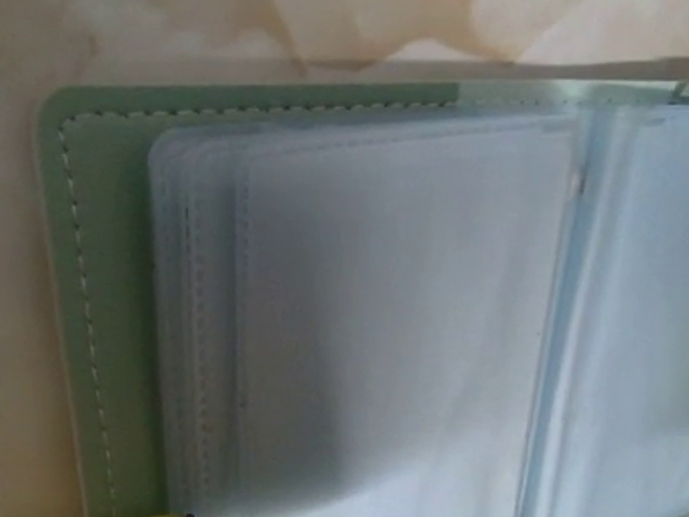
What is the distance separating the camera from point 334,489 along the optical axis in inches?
4.04

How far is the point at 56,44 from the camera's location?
0.244ft

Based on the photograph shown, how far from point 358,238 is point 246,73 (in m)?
0.026

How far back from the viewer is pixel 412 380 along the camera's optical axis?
0.341ft

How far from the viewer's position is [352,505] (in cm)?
10.6

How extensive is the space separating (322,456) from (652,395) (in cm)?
7.9

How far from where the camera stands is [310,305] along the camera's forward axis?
92 mm

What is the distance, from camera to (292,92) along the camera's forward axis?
0.089m

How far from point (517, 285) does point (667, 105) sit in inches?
1.65

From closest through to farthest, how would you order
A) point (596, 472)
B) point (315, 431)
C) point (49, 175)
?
point (49, 175)
point (315, 431)
point (596, 472)

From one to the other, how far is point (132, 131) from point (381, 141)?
3.2cm

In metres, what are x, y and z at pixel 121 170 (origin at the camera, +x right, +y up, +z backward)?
(-0.027, 0.011, -0.081)

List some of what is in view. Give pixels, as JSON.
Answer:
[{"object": "clear sleeves", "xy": [395, 353]}]

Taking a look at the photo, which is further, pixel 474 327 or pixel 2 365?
pixel 474 327

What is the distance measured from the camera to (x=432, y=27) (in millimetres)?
97

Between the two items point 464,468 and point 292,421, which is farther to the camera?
point 464,468

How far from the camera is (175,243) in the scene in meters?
0.083

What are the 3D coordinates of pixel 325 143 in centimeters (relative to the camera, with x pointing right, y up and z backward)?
(-0.3, 1.5, -8.8)
